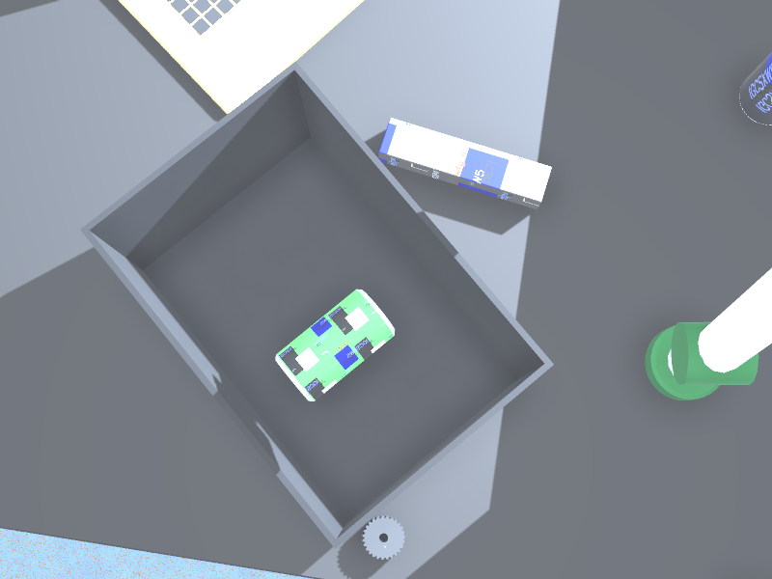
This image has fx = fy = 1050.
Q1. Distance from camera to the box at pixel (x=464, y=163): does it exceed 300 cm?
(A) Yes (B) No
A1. B

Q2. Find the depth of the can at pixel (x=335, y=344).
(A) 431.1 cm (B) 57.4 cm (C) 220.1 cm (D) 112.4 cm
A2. D

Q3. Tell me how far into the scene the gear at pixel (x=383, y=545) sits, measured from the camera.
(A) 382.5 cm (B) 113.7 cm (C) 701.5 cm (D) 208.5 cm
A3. B

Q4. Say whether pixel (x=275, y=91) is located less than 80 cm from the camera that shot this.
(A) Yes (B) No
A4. B

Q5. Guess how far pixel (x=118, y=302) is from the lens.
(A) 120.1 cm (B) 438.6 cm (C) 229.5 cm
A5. A

